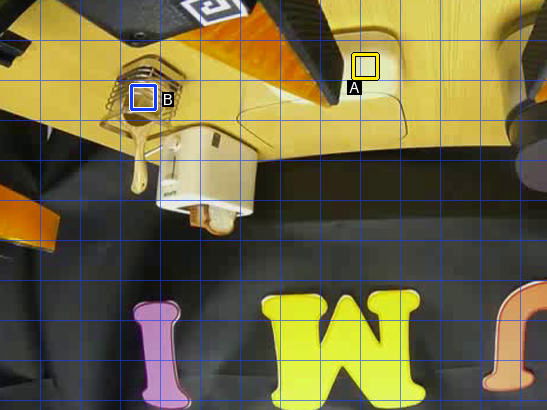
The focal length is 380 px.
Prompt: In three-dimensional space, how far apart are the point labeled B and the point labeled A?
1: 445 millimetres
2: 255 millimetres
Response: 2

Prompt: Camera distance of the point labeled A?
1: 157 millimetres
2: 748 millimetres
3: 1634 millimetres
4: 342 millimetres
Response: 4

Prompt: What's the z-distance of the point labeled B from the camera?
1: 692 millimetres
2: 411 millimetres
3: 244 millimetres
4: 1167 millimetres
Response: 2

